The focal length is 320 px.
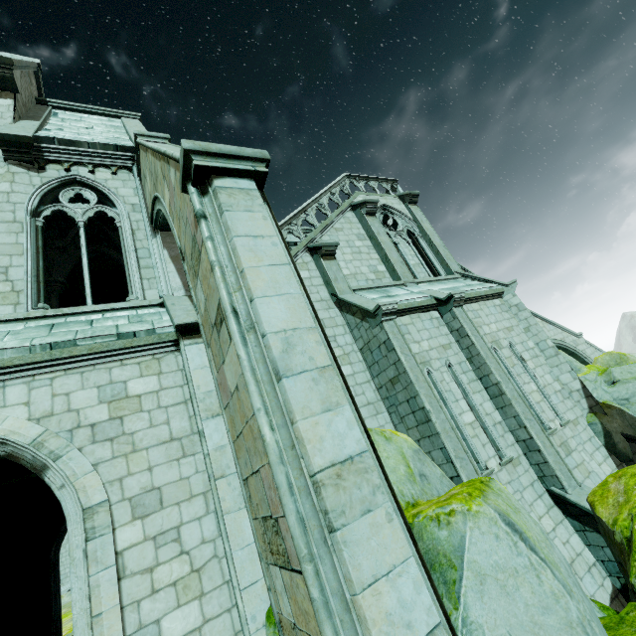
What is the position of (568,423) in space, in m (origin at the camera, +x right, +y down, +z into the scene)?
(8.29, 3.49, 10.50)

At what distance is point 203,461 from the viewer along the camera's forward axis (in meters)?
5.70

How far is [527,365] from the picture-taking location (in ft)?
37.1

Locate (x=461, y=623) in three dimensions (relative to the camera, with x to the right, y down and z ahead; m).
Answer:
(1.14, 2.42, 2.52)

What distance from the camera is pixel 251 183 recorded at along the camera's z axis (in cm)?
358

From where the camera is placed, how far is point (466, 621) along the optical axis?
2516 mm

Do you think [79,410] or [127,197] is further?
[127,197]

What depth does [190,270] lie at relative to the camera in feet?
15.0

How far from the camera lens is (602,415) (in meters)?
10.8

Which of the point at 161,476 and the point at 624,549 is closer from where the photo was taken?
the point at 624,549

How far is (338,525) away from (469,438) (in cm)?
793

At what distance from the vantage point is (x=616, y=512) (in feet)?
14.0

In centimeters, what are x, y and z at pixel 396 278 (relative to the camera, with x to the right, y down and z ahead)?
(305, -154, 1245)

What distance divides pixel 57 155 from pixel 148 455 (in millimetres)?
8680

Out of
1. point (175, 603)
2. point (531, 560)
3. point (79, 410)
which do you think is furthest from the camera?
point (79, 410)

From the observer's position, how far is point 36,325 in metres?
6.22

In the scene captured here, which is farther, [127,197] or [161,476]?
[127,197]

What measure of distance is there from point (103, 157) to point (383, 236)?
987 centimetres

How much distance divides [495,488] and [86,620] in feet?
18.1

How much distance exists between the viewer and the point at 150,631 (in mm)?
4395

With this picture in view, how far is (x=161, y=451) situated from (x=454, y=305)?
362 inches

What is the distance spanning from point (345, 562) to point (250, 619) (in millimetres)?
3998

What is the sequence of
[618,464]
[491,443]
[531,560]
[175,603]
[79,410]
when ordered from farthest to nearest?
[618,464] > [491,443] > [79,410] > [175,603] > [531,560]
